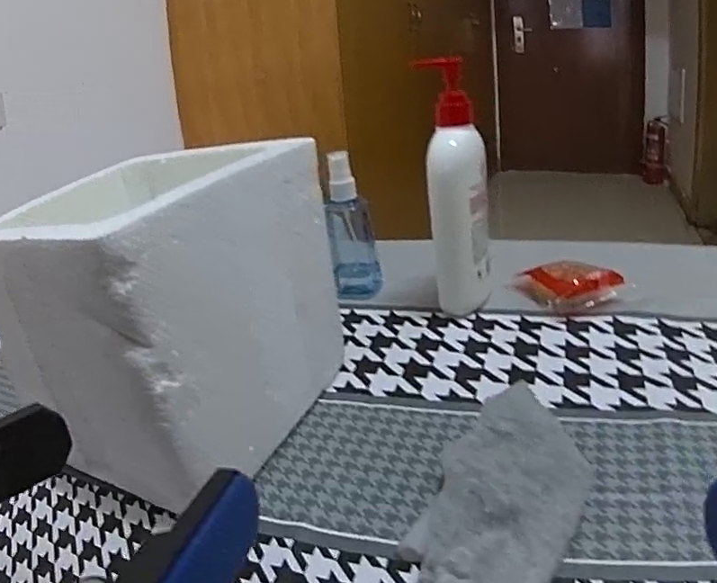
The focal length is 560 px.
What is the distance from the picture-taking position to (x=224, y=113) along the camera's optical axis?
1.625 m

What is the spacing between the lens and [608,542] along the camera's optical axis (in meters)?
0.216

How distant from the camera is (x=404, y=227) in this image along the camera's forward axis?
2.022 meters

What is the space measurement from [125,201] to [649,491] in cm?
39.7

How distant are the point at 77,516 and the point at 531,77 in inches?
152.16

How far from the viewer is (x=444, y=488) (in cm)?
25.2

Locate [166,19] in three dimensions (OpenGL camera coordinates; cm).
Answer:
(-65.6, 85.8, -154.6)

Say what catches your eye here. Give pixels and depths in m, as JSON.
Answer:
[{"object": "gray sock", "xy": [500, 506], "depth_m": 0.232}]

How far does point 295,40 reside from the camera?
1.438 m

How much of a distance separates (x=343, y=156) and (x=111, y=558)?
349 mm

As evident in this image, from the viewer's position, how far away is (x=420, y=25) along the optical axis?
2.034 metres

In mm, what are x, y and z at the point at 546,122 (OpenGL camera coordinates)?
(1288, 1215, -3618)

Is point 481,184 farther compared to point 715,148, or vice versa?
point 715,148

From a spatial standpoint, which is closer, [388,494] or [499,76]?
[388,494]

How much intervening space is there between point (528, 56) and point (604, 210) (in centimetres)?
135.9

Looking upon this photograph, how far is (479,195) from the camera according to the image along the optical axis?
16.09 inches

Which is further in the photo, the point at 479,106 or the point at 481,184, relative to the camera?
the point at 479,106

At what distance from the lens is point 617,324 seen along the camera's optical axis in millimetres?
384
